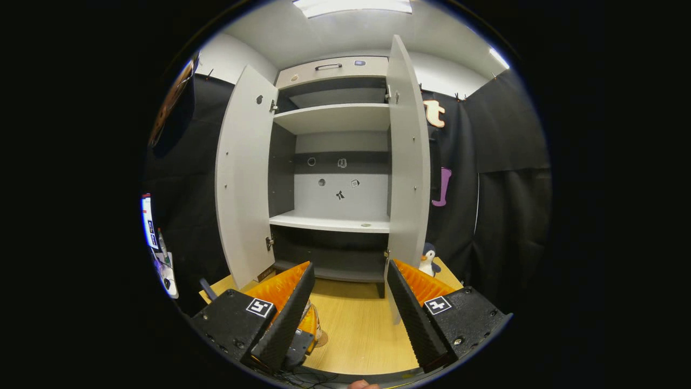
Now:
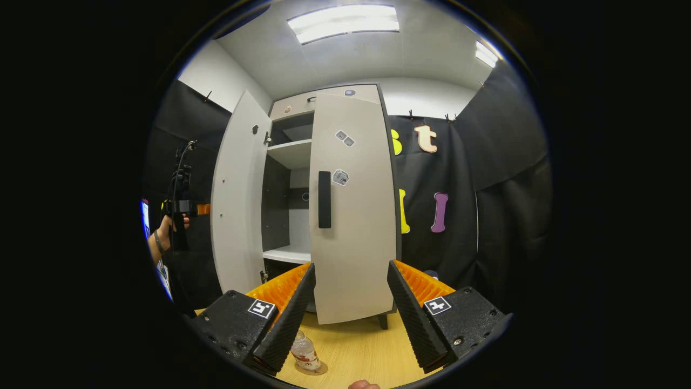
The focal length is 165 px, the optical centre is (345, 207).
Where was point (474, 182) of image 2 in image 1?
[479, 163]
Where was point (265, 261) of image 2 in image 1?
[271, 227]
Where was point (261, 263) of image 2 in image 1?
[267, 230]
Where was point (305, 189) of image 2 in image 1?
[311, 155]
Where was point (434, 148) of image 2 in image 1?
[441, 123]
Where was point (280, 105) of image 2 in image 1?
[286, 73]
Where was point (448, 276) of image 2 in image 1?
[444, 251]
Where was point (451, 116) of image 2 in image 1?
[461, 96]
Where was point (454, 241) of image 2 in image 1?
[453, 217]
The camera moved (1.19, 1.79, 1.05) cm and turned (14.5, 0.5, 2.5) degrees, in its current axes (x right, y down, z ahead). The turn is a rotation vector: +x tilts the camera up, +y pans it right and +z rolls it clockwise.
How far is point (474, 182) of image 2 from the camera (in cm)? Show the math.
In image 1: (479, 163)
Lens distortion: too large to triangulate
Depth by eye ≈ 92.3 cm
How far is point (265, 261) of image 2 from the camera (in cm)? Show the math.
In image 1: (271, 227)
Lens distortion: too large to triangulate
Depth by eye ≈ 56.1 cm
